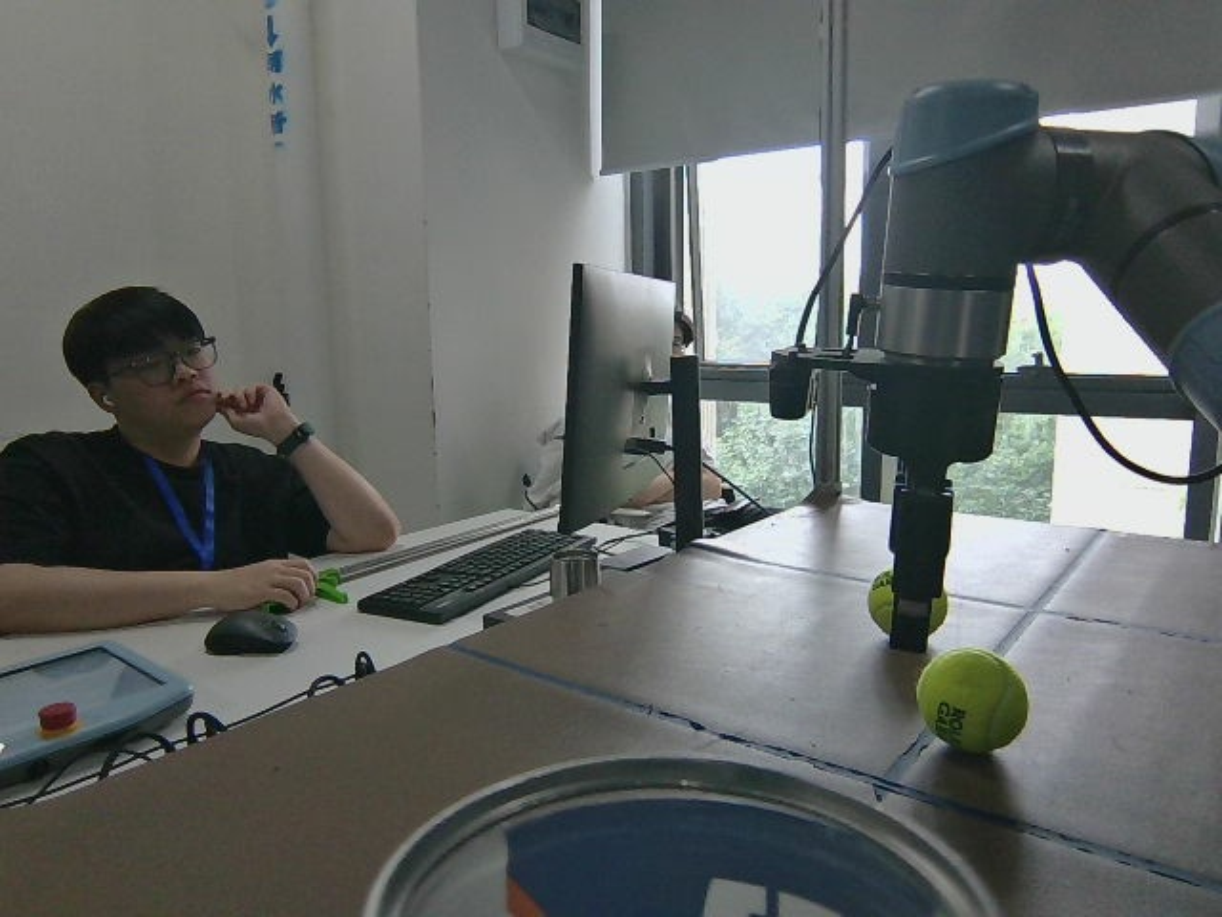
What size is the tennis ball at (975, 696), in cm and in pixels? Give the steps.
True size ≈ 6.5 cm
Endpoints: (937, 735), (1009, 664)
Size in the image = √((1009 − 937)² + (735 − 664)²) = 101 px
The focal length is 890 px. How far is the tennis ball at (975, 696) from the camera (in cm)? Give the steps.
Depth = focal length × true size ÷ size in the image = 890 × 6.5 ÷ 101 = 57.3 cm
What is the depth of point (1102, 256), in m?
0.481
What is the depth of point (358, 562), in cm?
138.4
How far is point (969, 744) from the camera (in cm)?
56.7
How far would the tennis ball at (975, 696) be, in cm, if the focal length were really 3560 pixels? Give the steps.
Depth = focal length × true size ÷ size in the image = 3560 × 6.5 ÷ 101 = 229.1 cm
